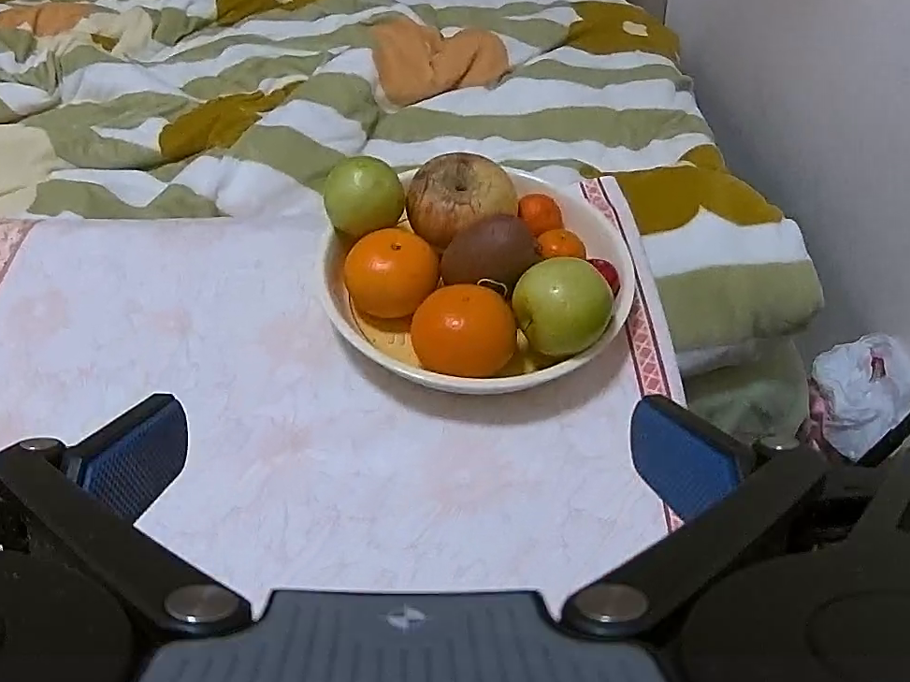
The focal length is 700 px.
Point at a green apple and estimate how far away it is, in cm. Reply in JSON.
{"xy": [562, 299], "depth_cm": 37.0}
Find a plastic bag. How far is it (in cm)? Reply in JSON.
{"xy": [869, 380], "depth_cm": 69.2}
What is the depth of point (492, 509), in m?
0.345
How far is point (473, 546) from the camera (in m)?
0.329
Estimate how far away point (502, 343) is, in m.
0.376
